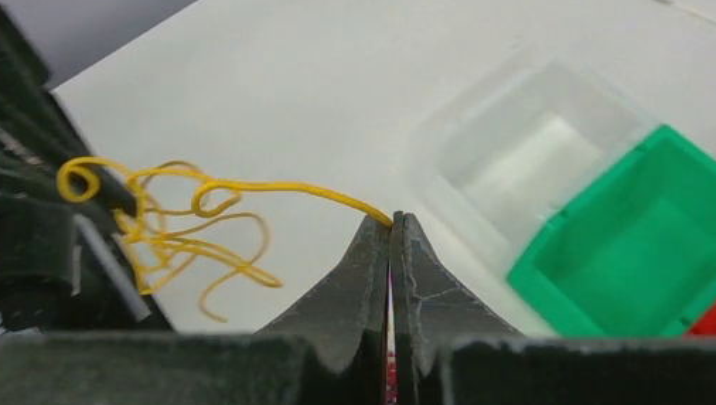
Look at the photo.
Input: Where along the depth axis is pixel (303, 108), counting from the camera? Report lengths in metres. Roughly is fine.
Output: Somewhere near 0.65 m.
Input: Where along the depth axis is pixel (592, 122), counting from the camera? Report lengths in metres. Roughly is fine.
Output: Somewhere near 0.55 m.
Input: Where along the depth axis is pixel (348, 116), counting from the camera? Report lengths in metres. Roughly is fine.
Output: Somewhere near 0.64 m.
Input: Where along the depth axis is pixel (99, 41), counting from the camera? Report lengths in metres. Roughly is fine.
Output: Somewhere near 0.76 m.
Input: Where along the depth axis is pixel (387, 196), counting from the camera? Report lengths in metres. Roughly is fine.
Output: Somewhere near 0.59 m.
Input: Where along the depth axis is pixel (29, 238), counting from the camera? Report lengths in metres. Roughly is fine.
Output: Somewhere near 0.46 m.
